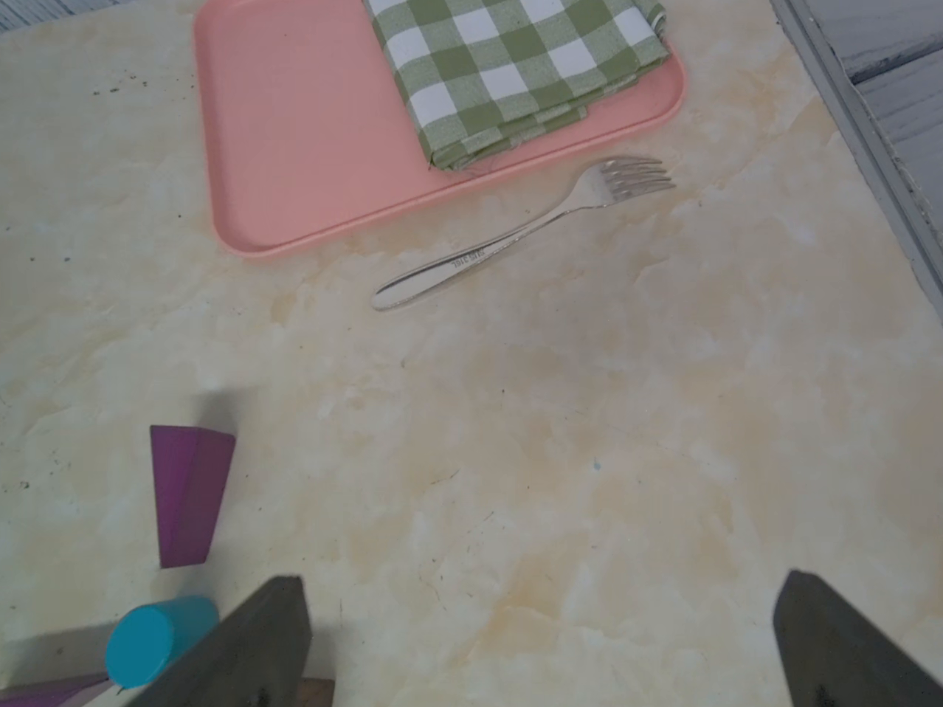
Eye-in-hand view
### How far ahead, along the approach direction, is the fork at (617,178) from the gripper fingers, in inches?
Approx. 9.2 in.

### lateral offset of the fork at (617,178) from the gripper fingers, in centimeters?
Estimate: 4.0 cm right.

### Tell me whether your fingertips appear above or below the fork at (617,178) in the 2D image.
The fingertips appear below the fork at (617,178) in the 2D image.

